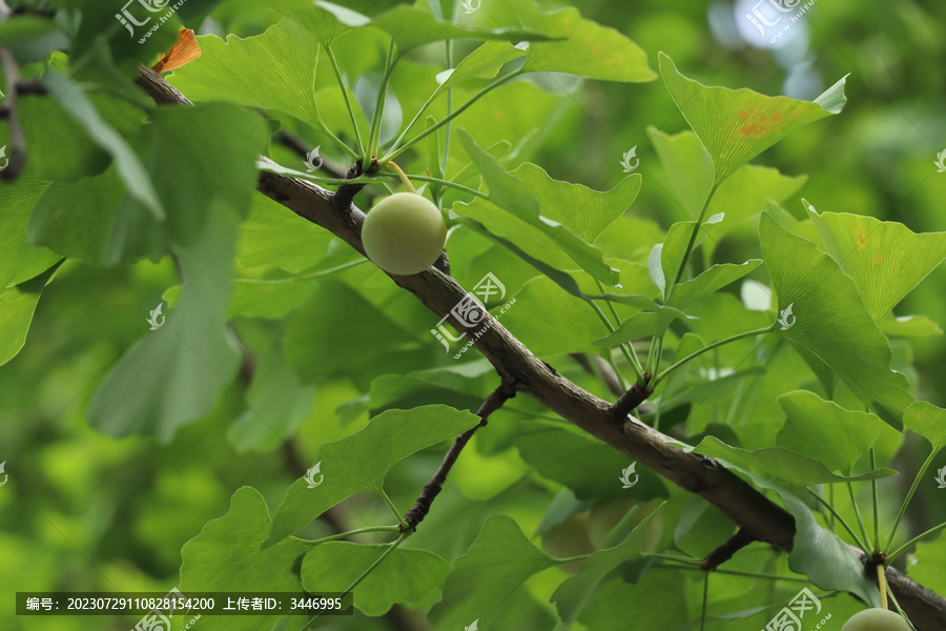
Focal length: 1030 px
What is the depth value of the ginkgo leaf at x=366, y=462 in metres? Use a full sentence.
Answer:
From the lens, the ginkgo leaf at x=366, y=462 is about 0.279 m away.
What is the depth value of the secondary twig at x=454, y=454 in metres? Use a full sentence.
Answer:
From the lens, the secondary twig at x=454, y=454 is about 0.291 m away.
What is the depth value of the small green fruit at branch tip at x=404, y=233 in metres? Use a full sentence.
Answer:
From the lens, the small green fruit at branch tip at x=404, y=233 is about 0.260 m away.
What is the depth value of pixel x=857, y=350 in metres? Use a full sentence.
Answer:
From the lens, pixel x=857, y=350 is about 0.276 m away.
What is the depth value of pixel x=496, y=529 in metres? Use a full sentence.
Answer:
From the lens, pixel x=496, y=529 is about 0.307 m away.
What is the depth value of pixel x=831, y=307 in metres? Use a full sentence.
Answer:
From the lens, pixel x=831, y=307 is about 0.273 m away.
